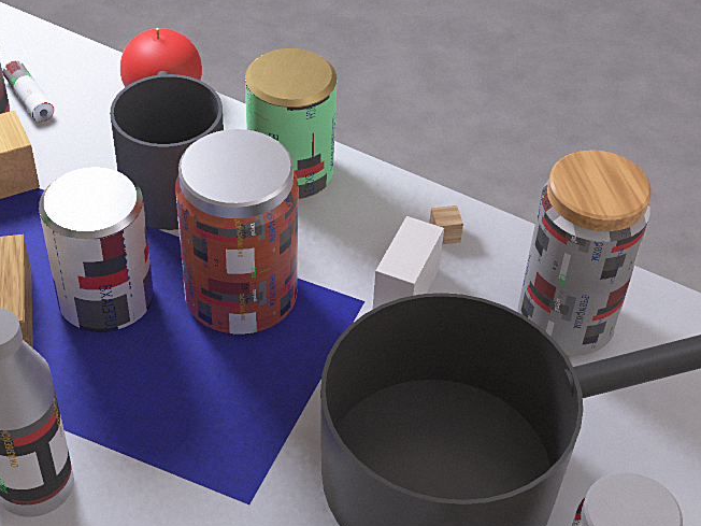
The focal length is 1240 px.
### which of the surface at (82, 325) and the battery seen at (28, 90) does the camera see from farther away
Of the surface at (82, 325) and the battery seen at (28, 90), the more remote from the camera is the battery seen at (28, 90).

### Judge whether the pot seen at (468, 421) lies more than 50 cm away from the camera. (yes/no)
yes

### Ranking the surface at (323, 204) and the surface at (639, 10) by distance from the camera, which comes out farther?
Given the surface at (323, 204) and the surface at (639, 10), the farther one from the lens is the surface at (639, 10).

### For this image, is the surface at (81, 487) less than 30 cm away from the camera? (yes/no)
no

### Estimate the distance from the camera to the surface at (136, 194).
The surface at (136, 194) is at a depth of 89.5 cm.

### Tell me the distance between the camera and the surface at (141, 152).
From the lens, the surface at (141, 152) is about 96.6 cm away.

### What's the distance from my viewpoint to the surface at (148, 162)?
The surface at (148, 162) is at a depth of 97.2 cm.

